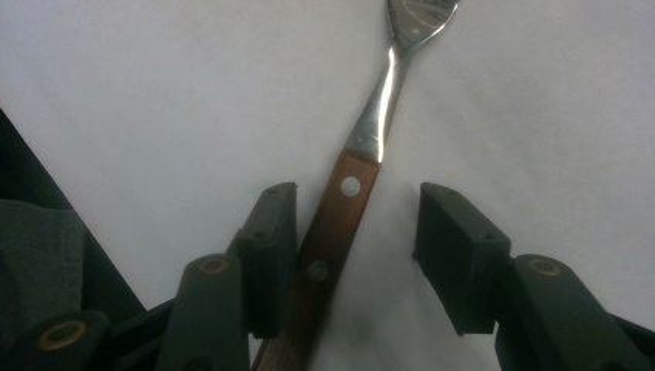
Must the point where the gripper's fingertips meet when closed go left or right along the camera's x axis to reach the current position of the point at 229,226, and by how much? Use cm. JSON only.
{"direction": "left", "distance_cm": 4.1}

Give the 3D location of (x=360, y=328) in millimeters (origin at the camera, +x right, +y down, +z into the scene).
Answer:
(11, 46, 109)

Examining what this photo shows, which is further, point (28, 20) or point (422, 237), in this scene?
point (28, 20)

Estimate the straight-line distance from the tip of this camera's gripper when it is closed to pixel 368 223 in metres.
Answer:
0.013

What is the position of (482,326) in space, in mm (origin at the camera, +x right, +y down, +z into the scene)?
(33, 29, 70)

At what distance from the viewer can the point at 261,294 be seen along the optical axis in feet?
0.225

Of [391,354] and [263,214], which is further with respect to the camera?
[391,354]

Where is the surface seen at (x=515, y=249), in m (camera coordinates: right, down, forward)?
(0.062, 0.021, 0.109)

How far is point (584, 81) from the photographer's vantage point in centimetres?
11.1

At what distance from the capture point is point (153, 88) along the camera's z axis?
11.1 centimetres

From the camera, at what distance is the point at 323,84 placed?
11.1 cm

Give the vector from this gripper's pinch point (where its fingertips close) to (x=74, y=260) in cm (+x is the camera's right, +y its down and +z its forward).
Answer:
(-13.4, 2.9, 5.3)

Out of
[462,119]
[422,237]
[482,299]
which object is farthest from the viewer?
[462,119]

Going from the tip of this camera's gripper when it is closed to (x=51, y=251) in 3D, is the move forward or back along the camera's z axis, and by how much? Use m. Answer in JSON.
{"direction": "forward", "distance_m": 0.054}

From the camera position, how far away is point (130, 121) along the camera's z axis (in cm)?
11.1

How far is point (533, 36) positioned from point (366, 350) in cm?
11.8

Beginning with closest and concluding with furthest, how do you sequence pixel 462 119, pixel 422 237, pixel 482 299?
pixel 482 299 < pixel 422 237 < pixel 462 119

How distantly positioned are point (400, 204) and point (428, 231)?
0.064ft

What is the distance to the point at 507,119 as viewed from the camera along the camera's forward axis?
0.110 metres

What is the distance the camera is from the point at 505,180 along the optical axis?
109mm

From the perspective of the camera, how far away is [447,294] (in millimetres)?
76

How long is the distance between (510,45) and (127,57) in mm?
128

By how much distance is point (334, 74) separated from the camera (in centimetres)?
11.1

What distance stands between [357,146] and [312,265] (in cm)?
4.1

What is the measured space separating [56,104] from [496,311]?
0.142m

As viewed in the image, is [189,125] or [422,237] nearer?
[422,237]

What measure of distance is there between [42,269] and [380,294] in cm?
17.0
